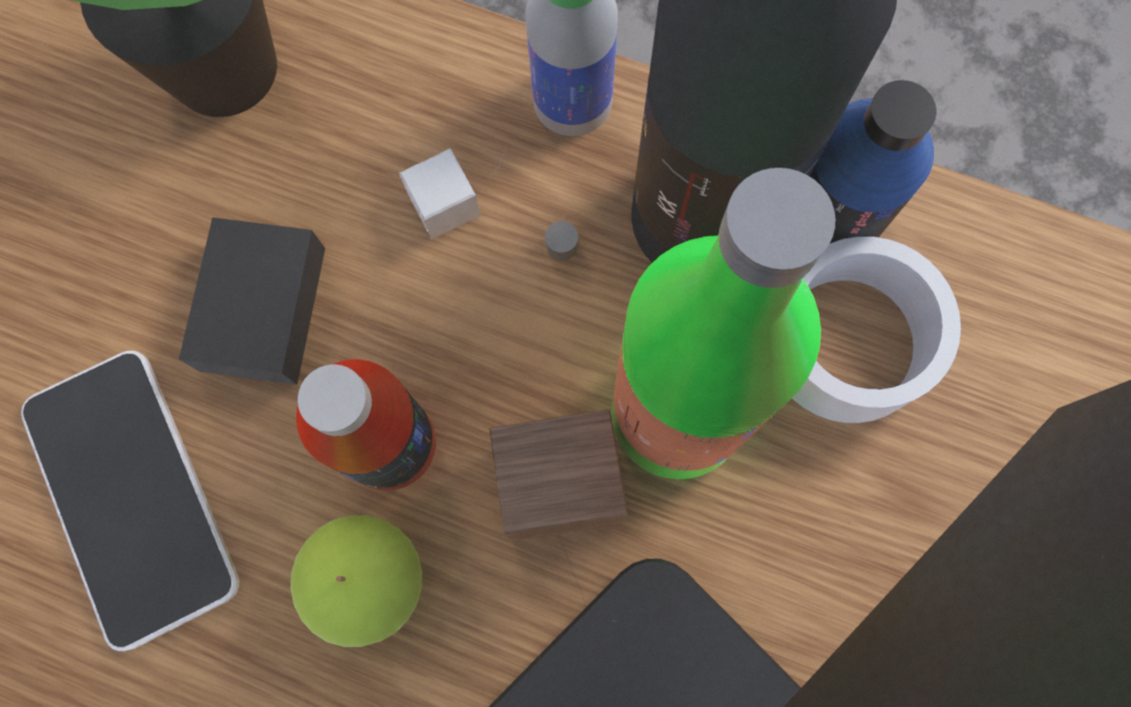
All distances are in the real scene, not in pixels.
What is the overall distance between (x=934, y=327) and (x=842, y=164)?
0.374ft

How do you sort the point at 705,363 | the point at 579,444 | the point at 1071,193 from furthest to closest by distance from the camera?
1. the point at 1071,193
2. the point at 579,444
3. the point at 705,363

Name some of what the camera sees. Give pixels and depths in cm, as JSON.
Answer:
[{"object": "bottle", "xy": [365, 424], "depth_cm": 45.0}]

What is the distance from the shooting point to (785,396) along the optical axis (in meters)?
0.374

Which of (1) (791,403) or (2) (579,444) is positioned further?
(1) (791,403)

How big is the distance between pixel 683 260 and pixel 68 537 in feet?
1.290

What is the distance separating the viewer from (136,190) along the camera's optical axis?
0.604 m

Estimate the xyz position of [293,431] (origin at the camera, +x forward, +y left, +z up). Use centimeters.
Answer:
(56.7, 15.6, -4.5)

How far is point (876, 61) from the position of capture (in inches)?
62.30

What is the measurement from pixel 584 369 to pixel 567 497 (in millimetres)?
104

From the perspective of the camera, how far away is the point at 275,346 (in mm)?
547

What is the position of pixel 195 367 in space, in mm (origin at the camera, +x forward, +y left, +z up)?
(563, 211, -8)

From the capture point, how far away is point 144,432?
0.560 m

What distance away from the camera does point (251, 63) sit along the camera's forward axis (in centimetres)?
57.3

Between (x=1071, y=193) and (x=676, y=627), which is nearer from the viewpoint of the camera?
(x=676, y=627)

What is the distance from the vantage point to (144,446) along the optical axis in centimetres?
55.8

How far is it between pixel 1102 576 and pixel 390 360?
41.0 cm

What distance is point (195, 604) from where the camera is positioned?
0.537 meters
